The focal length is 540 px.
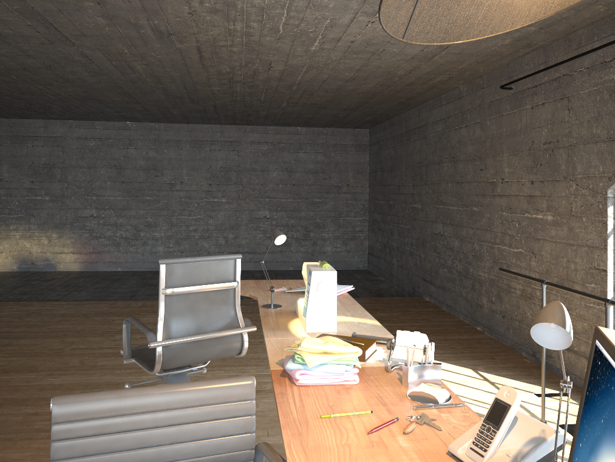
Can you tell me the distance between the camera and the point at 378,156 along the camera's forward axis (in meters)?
9.16

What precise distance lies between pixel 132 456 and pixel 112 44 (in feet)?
12.3

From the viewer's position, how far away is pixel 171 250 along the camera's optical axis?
953 centimetres

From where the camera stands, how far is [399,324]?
5.57m

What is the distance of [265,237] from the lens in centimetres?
972

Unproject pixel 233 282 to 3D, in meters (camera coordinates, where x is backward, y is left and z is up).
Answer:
(-2.78, 0.38, -0.26)

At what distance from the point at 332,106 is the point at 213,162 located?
10.2ft

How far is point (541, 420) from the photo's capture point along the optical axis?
325cm

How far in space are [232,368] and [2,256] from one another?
6824mm

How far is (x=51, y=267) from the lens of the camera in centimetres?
929

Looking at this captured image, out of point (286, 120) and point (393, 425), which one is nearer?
point (393, 425)

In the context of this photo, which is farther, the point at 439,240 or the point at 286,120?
the point at 286,120

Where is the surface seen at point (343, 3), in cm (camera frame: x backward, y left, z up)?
(-322, -23, 141)

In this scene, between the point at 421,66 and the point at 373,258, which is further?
the point at 373,258

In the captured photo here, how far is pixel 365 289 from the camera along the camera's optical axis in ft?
26.8

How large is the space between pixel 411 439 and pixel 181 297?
1560 millimetres

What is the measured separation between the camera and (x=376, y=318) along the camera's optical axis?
5.85m

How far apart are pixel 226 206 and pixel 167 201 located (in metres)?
1.03

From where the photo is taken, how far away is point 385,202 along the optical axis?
8.73 m

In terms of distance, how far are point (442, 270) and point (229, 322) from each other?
160 inches

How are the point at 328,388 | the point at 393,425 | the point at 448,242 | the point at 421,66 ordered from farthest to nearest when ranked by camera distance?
1. the point at 448,242
2. the point at 421,66
3. the point at 328,388
4. the point at 393,425

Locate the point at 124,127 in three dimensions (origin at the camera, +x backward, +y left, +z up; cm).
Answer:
(-925, 321, 181)

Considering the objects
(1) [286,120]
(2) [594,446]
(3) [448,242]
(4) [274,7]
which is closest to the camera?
(2) [594,446]
